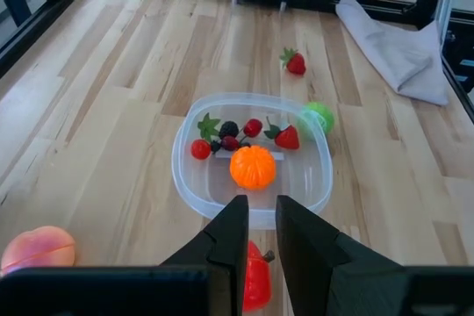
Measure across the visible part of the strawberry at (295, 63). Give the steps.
True size ≈ 4.5 cm
Edges: (283, 54), (304, 70)
Size in pixels = √((304 - 283)² + (70 - 54)²) = 26 px
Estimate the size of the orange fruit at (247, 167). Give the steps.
True size ≈ 5.0 cm
Edges: (230, 167), (275, 167)
Size in pixels = 275 - 230 = 45 px
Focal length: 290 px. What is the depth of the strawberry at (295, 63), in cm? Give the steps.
Distance = focal length · true size / size in pixels = 290 · 4.5 / 26 = 50.2 cm
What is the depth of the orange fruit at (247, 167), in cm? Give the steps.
Distance = focal length · true size / size in pixels = 290 · 5.0 / 45 = 32.2 cm
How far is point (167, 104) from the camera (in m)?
0.402
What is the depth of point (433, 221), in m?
0.334
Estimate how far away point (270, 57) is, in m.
0.497
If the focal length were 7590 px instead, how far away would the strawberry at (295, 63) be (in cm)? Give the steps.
Distance = focal length · true size / size in pixels = 7590 · 4.5 / 26 = 1313.7 cm
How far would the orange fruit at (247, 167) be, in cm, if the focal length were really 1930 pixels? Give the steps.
Distance = focal length · true size / size in pixels = 1930 · 5.0 / 45 = 214.4 cm
